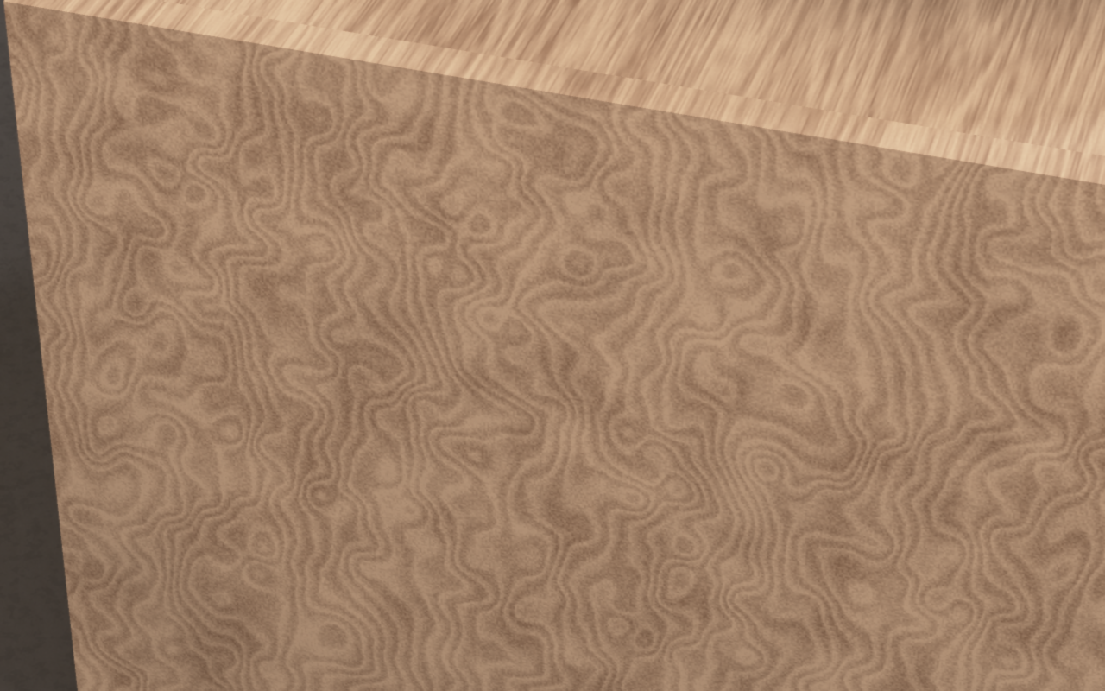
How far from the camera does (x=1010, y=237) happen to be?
0.515 meters

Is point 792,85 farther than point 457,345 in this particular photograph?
No

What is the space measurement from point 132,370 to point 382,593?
0.226ft

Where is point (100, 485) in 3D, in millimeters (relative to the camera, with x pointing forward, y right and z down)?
(613, -94, 29)

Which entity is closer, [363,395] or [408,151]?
[408,151]

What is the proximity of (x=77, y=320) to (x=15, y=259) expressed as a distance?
0.241 m

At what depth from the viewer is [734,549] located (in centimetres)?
57.3

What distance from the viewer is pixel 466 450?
57.8cm

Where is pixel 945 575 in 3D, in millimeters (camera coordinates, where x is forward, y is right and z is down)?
(561, 75, 44)

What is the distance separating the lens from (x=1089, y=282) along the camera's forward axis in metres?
0.515

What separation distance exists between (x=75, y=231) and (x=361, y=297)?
59 mm

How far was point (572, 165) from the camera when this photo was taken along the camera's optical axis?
53.3 cm

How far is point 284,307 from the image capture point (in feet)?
1.875

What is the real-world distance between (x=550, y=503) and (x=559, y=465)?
0.010 meters

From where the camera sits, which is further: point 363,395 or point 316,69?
point 363,395

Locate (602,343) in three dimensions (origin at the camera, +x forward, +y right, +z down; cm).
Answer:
(55.4, 0.9, 0.0)

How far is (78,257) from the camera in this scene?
58.0 cm

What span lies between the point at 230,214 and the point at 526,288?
0.059m

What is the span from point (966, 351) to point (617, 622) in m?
0.103

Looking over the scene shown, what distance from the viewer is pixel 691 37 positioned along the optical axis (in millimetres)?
543

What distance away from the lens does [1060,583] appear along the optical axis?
1.818 feet
